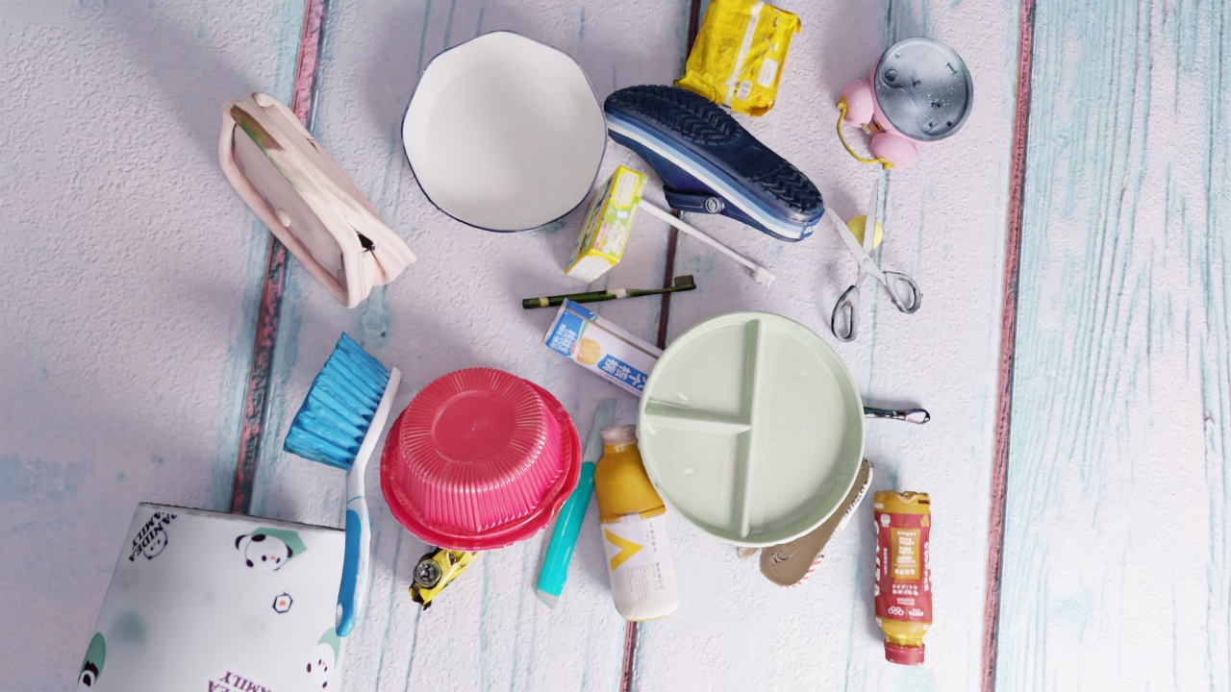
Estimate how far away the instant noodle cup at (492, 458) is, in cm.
81.8
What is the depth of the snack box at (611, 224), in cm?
86.3
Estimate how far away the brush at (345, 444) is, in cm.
75.3
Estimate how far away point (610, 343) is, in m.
0.87
